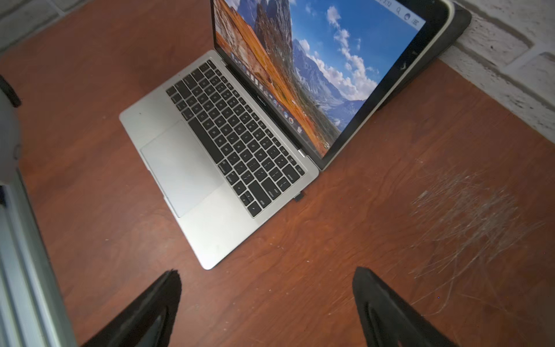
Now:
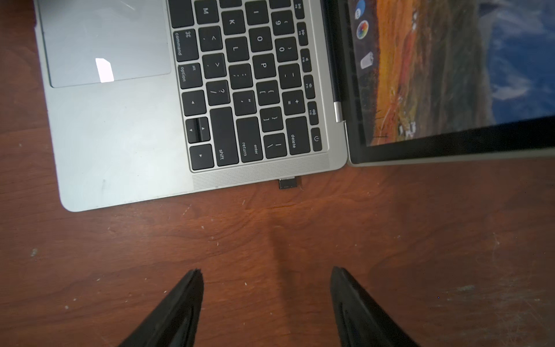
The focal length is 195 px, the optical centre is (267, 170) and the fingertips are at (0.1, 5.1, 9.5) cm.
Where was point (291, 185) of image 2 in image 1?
[301, 197]
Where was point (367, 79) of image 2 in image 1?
[303, 134]
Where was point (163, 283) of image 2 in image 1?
[266, 285]
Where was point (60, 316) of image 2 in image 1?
[224, 336]
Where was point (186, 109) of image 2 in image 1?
[237, 192]
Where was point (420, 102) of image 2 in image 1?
[323, 135]
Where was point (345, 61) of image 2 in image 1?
[292, 132]
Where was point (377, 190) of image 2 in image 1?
[343, 174]
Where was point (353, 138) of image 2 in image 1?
[316, 159]
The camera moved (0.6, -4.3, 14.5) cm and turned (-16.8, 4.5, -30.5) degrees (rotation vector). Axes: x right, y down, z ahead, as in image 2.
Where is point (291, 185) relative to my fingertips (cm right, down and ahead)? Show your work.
Match in image 1: (301, 197)
Lens distortion: small
Corrected for the turn = (301, 197) rotated by (16.8, -4.5, 30.5) degrees = (283, 151)
Disparity in y = 151 - 185 = -34 px
Pixels from centre = 151 - 170 = -19 px
Depth = (focal length · move down - pixels from centre · move ahead) / disparity = (195 · (-4.3) - (-19) · 14.5) / (-34) = (-838.5 - (-275.5)) / (-34) = -563 / (-34) = 16.6 cm
Right of the camera = (x - centre x) · depth / focal length = (291 - 267) · 16.6 / 195 = 2.0 cm
Down from the camera = (y - centre y) · depth / focal length = (185 - 170) · 16.6 / 195 = 1.3 cm
From the fingertips = (right, down, depth) - fingertips = (2.0, 1.3, 16.6) - (0.1, 5.1, 9.5) = (1.9, -3.8, 7.1) cm
Between the fingers? no
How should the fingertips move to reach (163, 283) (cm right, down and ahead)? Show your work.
Match in image 1: (266, 285)
Lens distortion: small
Corrected for the turn = (266, 285) rotated by (16.8, -4.5, 30.5) degrees = (213, 203)
Disparity in y = 203 - 283 = -80 px
Pixels from centre = 203 - 170 = 33 px
Depth = (focal length · move down - pixels from centre · move ahead) / disparity = (195 · (-4.3) - 33 · 14.5) / (-80) = (-838.5 - 478.5) / (-80) = -1317 / (-80) = 16.5 cm
Right of the camera ≈ -8.8 cm
Down from the camera ≈ 9.0 cm
From the fingertips = (right, down, depth) - fingertips = (-8.8, 9.0, 16.5) - (0.1, 5.1, 9.5) = (-8.9, 3.9, 7.0) cm
Between the fingers? no
